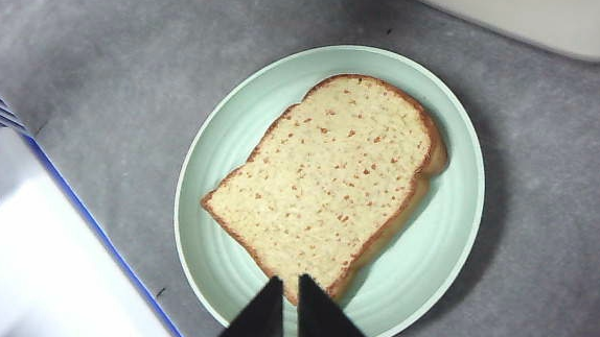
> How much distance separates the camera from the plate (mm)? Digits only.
274
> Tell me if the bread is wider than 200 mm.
No.
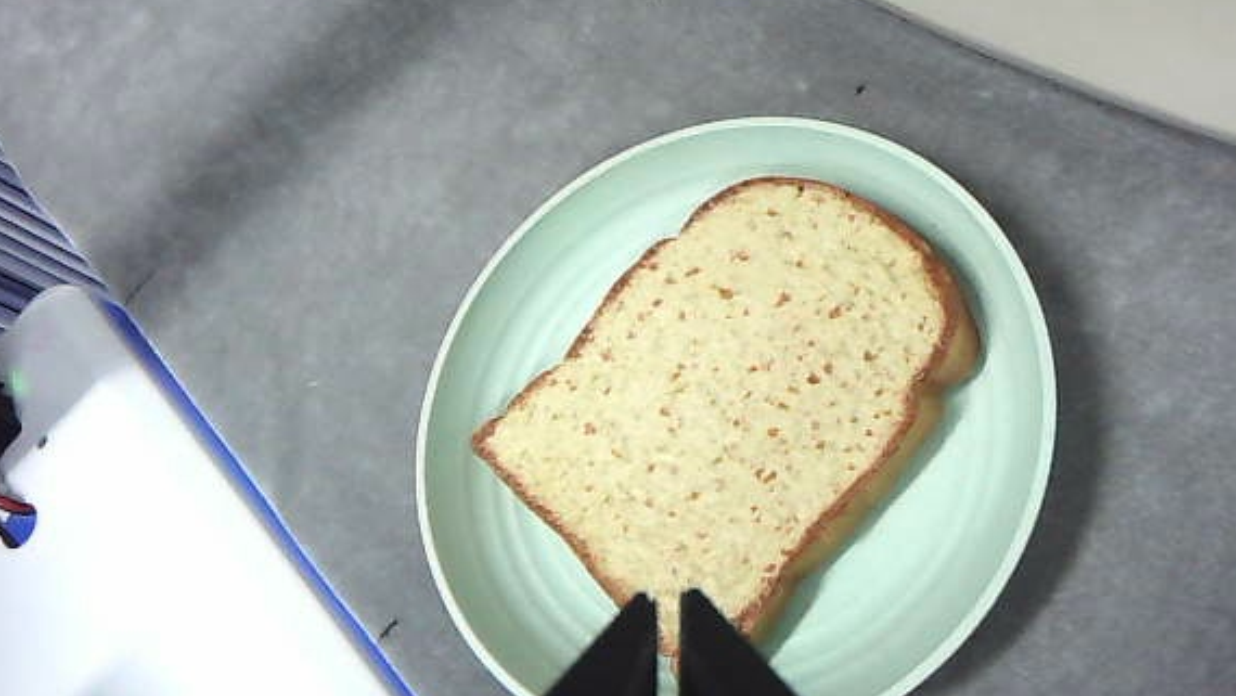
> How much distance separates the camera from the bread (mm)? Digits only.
293
